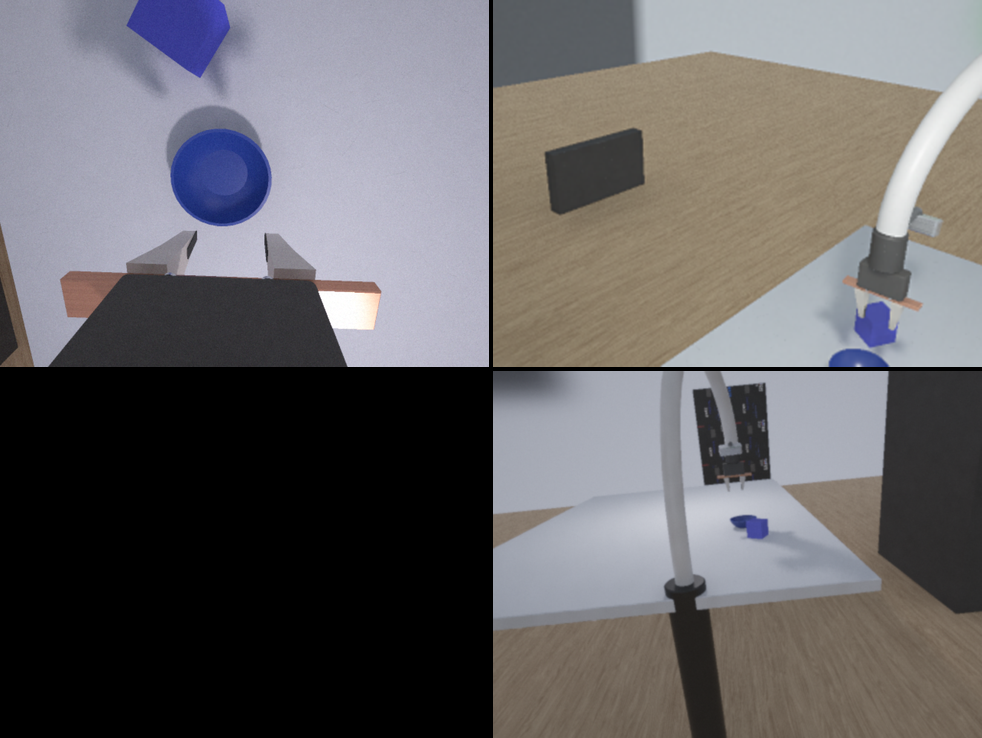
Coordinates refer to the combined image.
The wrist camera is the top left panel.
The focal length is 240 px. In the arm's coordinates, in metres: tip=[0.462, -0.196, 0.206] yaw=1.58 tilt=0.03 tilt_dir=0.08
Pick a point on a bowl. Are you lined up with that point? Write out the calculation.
Bowl: pixel (221, 177)
Where the gripper would land: (240, 177)
Error right in the image ~ -0.020 m
Error up in the image ~ 0.000 m
Image right, in the arm's axes = (cos(yaw), sin(yaw)) = (cos(1.58), sin(1.58)) = (-0.009, 1.000)
Image up, in the arm's axes = (-sin(yaw), cos(yaw)) = (-1.000, -0.009)
Move = error right * image right + error up * image up = -0.020 * (-0.009, 1.000) + 0.000 * (-1.000, -0.009) = (0.000, -0.020) m
Goal = tip + move = (0.462, -0.196) + (0.000, -0.020) = (0.462, -0.216) m
Distance to move = sqrt(0.000**2 + (-0.020)**2) = 0.02000 m
Lined up (within 0.02 m)? 0.02000 >= 0.02, so no
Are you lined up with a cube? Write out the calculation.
Cube: pixel (182, 29)
Where the gripper would land: (240, 177)
Error right in the image ~ -0.040 m
Error up in the image ~ 0.122 m
Image right, in the arm's axes = (cos(yaw), sin(yaw)) = (cos(1.58), sin(1.58)) = (-0.009, 1.000)
Image up, in the arm's axes = (-sin(yaw), cos(yaw)) = (-1.000, -0.009)
Move = error right * image right + error up * image up = -0.040 * (-0.009, 1.000) + 0.122 * (-1.000, -0.009) = (-0.122, -0.041) m
Goal = tip + move = (0.462, -0.196) + (-0.122, -0.041) = (0.340, -0.237) m
Distance to move = sqrt((-0.122)**2 + (-0.041)**2) = 0.129 m
Lined up (within 0.02 m)? 0.129 >= 0.02, so no
